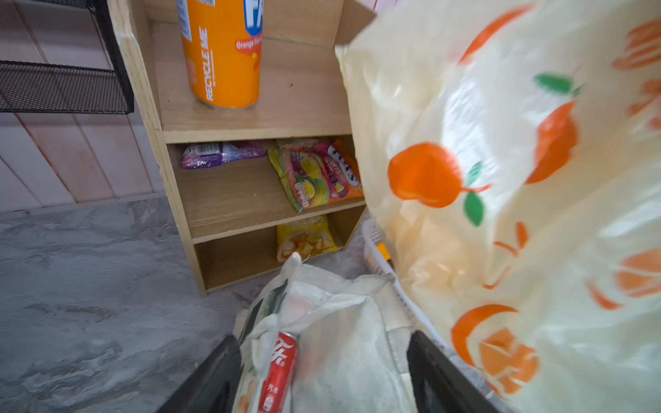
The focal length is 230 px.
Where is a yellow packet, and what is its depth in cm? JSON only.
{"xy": [304, 235], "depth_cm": 51.4}
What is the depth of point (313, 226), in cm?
52.9
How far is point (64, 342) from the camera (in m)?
0.341
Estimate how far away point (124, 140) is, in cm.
45.7
